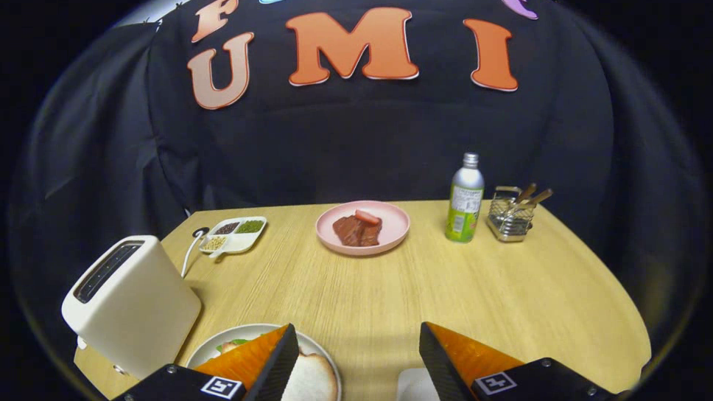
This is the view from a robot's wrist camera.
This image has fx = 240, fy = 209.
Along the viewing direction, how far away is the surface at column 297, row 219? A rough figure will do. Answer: 60 centimeters
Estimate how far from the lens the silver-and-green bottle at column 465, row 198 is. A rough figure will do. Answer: 41 centimeters
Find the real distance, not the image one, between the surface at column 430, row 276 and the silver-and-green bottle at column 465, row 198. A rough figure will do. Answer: 17 centimeters
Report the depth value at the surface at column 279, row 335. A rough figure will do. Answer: 12 centimeters
